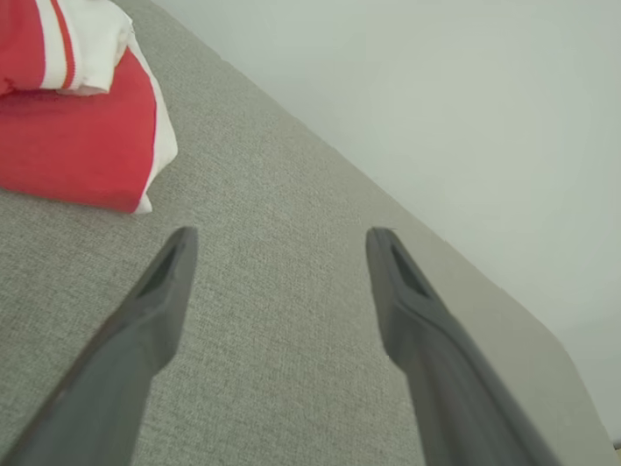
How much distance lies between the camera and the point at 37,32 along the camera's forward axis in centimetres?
14.6

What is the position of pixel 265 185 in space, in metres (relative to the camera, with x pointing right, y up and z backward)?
(-0.031, 0.033, -0.291)

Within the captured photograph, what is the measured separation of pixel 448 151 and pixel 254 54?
320mm

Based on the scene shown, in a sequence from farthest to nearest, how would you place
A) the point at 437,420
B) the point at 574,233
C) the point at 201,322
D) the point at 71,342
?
the point at 574,233, the point at 201,322, the point at 71,342, the point at 437,420

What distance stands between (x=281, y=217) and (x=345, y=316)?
0.07m

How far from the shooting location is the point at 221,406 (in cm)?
18.8

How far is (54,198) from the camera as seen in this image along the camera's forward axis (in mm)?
168

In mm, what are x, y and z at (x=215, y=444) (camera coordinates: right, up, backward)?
(-39, -87, -179)

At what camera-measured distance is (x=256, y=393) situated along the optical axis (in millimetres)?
203

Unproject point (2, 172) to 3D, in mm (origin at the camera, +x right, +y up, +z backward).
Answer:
(-118, 23, -152)

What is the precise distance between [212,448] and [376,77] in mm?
506

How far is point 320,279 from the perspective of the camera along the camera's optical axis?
0.28m

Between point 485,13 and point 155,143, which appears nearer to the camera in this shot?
point 155,143

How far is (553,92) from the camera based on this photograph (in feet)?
1.93

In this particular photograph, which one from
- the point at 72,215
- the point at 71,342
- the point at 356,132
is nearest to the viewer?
the point at 71,342

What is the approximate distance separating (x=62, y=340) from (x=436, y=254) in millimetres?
386

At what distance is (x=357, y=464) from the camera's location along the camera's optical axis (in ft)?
0.75

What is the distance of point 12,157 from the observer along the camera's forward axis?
15.2 cm

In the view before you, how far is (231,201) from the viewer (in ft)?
0.84

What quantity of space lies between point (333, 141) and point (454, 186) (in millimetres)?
211

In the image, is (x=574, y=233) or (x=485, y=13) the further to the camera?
(x=574, y=233)

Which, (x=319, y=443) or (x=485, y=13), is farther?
(x=485, y=13)

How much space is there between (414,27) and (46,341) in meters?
0.53
